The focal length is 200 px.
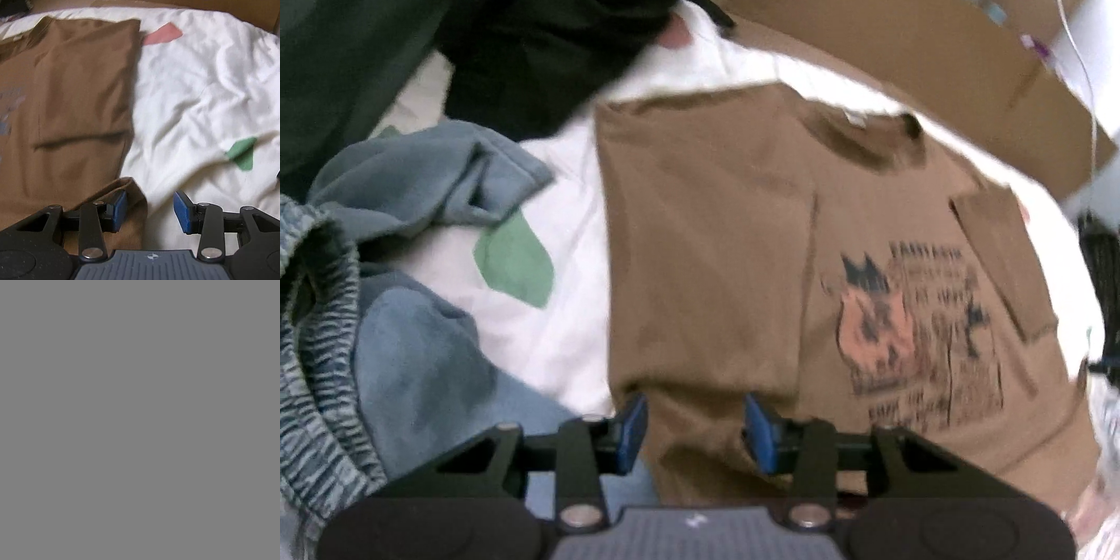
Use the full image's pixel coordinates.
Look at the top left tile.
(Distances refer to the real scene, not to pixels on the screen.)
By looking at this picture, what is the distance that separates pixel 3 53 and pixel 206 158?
0.419 meters

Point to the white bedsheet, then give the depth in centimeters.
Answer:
[210,84], 24.5 centimeters

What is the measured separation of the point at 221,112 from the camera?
226mm

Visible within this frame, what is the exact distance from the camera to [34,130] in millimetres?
233

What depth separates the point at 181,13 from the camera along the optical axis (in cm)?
32.8

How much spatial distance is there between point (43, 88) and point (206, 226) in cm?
27.6

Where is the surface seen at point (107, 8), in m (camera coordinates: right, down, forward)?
(-0.076, -0.290, 0.376)

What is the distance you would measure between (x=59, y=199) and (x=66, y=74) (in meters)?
0.173

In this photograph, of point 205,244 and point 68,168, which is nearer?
point 205,244

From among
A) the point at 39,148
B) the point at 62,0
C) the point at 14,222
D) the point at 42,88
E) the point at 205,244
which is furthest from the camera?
the point at 62,0

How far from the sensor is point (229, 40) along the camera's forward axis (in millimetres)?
272

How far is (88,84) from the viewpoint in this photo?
253 mm

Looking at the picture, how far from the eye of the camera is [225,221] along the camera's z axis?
0.262 feet

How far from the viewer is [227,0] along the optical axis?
30.9 cm

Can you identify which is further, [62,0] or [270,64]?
[62,0]

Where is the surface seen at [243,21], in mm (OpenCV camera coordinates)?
(210, -252, 331)

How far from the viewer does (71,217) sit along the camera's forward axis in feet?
0.272

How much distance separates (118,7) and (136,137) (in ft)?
1.179
